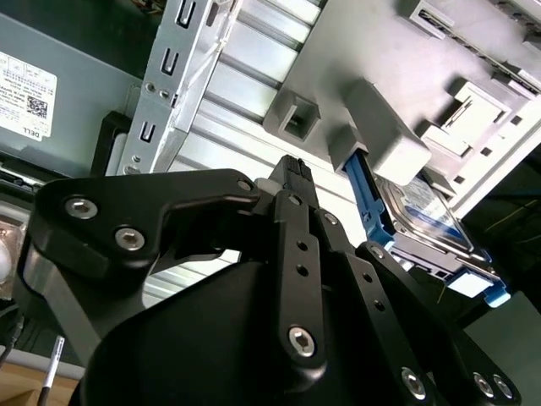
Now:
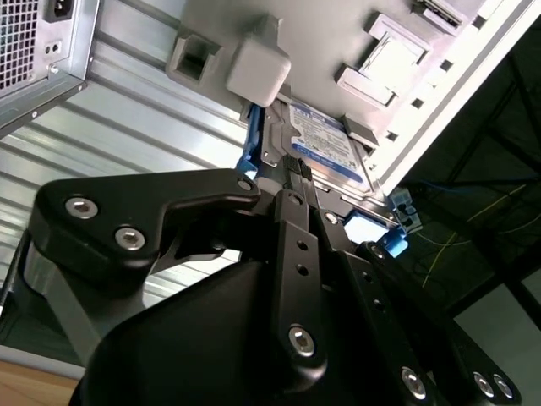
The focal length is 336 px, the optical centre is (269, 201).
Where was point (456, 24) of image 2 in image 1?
[536, 93]
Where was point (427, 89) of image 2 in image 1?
[497, 140]
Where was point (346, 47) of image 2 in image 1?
[429, 107]
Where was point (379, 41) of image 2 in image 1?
[462, 103]
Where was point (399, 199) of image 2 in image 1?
hidden
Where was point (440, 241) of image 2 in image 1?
hidden
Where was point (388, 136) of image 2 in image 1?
[455, 179]
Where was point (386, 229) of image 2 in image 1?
[491, 283]
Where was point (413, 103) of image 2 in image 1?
[482, 152]
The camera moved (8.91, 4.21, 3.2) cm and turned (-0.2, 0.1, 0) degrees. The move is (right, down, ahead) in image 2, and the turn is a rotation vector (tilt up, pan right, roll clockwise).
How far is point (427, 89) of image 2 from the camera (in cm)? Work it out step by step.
Match in image 1: (497, 140)
Lens distortion: small
With the camera's turn undone = (497, 140) rotated by (0.2, -0.1, 0) degrees = (496, 139)
Shift in x = 496 - 427 = 69 px
Pixels from centre = 496 - 269 = 227 px
Depth = (focal length · move right - pixels from centre · move ahead) / shift = (336 · 8.91 - 227 · 3.2) / 69 = (2993.76 - 726.4) / 69 = 2267.36 / 69 = 32.9 cm
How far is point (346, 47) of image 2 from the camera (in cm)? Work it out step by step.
Match in image 1: (429, 107)
Lens distortion: small
With the camera's turn undone = (429, 107) rotated by (0.2, -0.1, 0) degrees = (428, 106)
Shift in x = 428 - 346 = 82 px
Pixels from centre = 428 - 269 = 159 px
Depth = (focal length · move right - pixels from centre · move ahead) / shift = (336 · 8.91 - 159 · 3.2) / 82 = (2993.76 - 508.8) / 82 = 2484.96 / 82 = 30.3 cm
